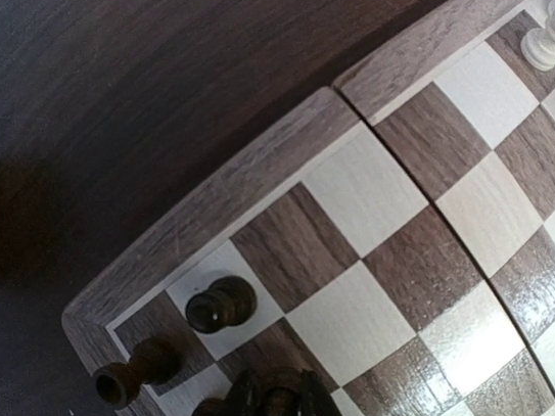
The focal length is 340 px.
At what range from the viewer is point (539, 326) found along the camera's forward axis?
0.09 m

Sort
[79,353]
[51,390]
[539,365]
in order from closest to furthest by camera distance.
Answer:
[539,365] → [79,353] → [51,390]

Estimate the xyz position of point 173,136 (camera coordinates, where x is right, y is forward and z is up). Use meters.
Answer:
(-0.046, 0.146, 0.032)

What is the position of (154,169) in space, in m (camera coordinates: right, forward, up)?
(-0.055, 0.146, 0.017)

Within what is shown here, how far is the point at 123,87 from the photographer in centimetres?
15.4

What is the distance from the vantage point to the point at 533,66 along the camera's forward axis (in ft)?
0.31

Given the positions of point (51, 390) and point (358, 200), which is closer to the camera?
point (358, 200)

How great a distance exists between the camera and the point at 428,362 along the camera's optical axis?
95mm

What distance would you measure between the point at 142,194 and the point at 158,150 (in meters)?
0.02

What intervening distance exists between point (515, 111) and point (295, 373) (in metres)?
0.11

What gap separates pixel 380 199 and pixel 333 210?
0.049 ft

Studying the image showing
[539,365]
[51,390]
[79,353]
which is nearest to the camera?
[539,365]

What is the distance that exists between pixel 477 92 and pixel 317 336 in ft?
0.32

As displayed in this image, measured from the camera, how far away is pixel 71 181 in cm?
15.5

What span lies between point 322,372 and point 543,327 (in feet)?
0.26

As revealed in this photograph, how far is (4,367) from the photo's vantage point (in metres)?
0.16

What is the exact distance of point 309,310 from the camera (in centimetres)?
10.4

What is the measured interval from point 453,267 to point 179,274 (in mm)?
89

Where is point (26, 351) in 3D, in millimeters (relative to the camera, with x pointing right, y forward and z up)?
(-148, 154, -85)

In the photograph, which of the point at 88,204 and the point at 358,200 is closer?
the point at 358,200

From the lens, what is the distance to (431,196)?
0.10m

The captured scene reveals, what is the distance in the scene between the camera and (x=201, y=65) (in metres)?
0.15

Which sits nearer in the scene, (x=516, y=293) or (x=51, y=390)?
(x=516, y=293)
